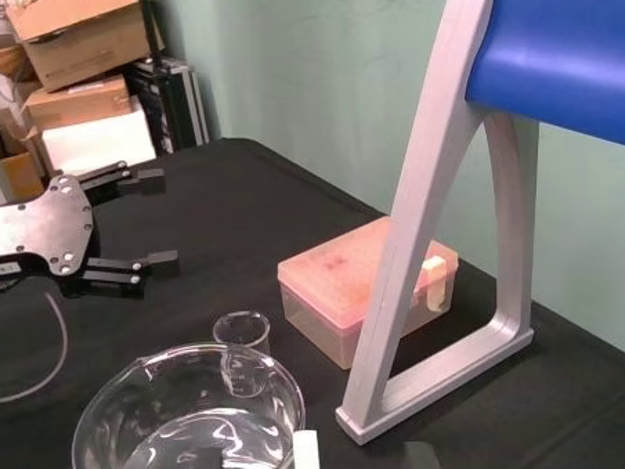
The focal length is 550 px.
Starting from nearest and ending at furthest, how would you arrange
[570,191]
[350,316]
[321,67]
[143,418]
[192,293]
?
[143,418], [350,316], [192,293], [570,191], [321,67]

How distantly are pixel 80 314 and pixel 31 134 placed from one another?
4.377 feet

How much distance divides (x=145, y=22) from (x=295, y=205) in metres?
0.66

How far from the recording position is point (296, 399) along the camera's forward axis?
22.8cm

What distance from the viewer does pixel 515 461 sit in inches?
12.54

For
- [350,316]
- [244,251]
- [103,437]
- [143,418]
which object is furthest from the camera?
[244,251]

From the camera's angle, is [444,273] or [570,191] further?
[570,191]

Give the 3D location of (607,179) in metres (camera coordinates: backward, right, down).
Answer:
(-0.652, 0.340, -0.063)

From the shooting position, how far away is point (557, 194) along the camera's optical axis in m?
0.72

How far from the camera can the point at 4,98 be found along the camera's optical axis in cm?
220.6

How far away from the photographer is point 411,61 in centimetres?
86.6

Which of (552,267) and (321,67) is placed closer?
(552,267)

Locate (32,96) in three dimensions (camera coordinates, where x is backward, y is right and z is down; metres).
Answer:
(-1.630, -0.847, -0.419)

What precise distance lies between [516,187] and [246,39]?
3.605 feet

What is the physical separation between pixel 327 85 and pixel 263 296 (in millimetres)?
707

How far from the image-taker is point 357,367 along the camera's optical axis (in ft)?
1.05

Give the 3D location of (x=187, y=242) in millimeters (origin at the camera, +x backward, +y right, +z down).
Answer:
(-559, -130, 9)

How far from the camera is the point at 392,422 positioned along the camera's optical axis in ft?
1.10

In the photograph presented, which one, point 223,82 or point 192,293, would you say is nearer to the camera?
point 192,293

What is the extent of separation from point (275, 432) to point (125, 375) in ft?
0.24

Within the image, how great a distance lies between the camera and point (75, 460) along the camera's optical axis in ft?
0.65

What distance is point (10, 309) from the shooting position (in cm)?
48.3

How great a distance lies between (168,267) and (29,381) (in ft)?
0.56
